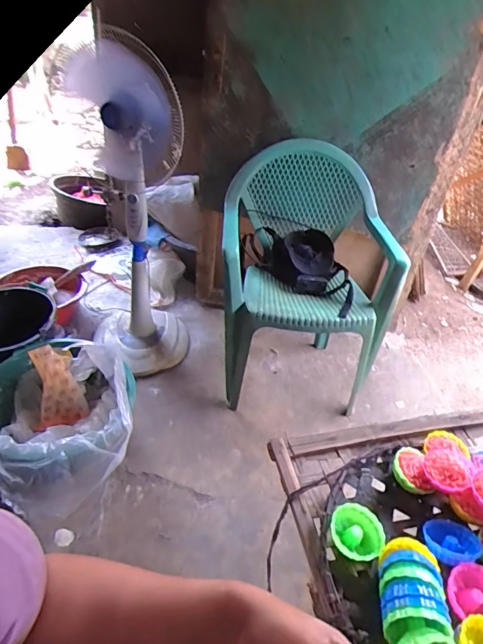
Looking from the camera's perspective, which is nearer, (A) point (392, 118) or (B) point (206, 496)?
(B) point (206, 496)

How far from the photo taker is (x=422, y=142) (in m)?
1.445

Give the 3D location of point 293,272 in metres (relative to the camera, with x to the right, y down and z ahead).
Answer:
(0.171, -0.165, 1.419)

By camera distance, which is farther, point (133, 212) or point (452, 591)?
point (133, 212)

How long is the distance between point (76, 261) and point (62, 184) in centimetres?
63.7

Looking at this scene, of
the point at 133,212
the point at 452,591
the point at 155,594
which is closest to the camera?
the point at 155,594

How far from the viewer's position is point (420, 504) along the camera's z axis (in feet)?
1.818

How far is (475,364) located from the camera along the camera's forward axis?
1881 millimetres

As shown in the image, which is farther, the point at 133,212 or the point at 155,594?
the point at 133,212

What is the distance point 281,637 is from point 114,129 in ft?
4.074

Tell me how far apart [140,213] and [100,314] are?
64.9 cm

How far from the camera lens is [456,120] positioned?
1404 millimetres

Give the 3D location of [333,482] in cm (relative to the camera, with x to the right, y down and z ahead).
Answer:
(11.9, 20.7, 55.0)

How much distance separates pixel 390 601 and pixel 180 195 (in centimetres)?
178.9

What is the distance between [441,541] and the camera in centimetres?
49.4

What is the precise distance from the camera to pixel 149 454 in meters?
1.355

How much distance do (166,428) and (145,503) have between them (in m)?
0.289

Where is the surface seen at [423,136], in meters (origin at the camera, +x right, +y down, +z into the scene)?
(0.609, -0.622, 1.428)

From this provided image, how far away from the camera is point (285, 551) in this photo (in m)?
1.155

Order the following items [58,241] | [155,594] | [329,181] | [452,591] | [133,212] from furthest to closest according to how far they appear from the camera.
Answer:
[58,241] → [329,181] → [133,212] → [452,591] → [155,594]

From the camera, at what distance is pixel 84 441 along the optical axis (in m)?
1.116

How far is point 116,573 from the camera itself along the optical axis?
1.323 feet

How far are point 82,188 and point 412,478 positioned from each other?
7.794ft
